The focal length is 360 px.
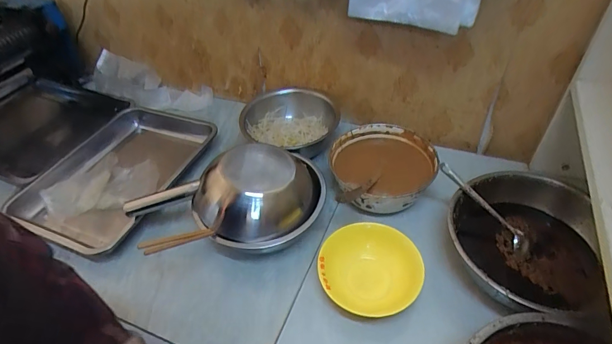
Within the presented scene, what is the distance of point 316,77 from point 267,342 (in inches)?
22.57

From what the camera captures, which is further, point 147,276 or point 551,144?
point 551,144

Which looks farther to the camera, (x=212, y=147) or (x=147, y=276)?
(x=212, y=147)

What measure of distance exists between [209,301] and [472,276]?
424 millimetres

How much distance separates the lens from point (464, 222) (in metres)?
0.689

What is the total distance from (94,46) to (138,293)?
2.491 feet

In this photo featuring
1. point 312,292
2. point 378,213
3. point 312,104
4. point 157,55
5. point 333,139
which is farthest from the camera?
point 157,55

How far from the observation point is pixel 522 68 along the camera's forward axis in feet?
2.141

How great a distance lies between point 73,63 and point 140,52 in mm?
204

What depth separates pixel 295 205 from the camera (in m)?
0.626

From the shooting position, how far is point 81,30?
98.0cm

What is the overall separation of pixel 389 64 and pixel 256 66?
1.030ft

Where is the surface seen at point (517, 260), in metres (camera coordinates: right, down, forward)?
(0.341, 0.143, 0.581)

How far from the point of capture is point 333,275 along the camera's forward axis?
59.8cm

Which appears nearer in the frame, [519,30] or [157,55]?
[519,30]

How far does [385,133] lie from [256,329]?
453 mm

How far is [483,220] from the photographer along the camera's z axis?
691mm

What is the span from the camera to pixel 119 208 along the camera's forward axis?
0.743m

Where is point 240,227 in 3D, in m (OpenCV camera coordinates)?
(-0.114, 0.095, 0.625)

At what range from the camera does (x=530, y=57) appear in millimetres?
636

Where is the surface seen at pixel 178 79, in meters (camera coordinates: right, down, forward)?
(-0.361, -0.263, 1.020)

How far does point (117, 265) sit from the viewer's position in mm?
651

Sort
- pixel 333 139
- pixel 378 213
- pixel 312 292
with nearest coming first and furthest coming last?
pixel 312 292 < pixel 378 213 < pixel 333 139
